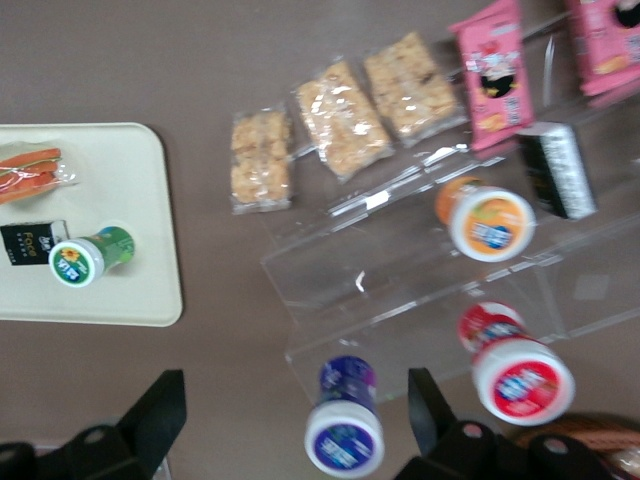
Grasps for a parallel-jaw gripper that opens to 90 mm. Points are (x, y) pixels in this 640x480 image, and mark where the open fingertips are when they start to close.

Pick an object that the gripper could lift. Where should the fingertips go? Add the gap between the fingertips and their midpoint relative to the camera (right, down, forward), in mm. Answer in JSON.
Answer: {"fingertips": [[72, 228], [105, 284]], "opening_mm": 74, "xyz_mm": [-273, 19, 443]}

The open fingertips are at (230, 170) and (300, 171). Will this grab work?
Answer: Yes

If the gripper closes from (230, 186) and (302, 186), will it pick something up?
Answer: Yes

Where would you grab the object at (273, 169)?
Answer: [[228, 161], [301, 159]]

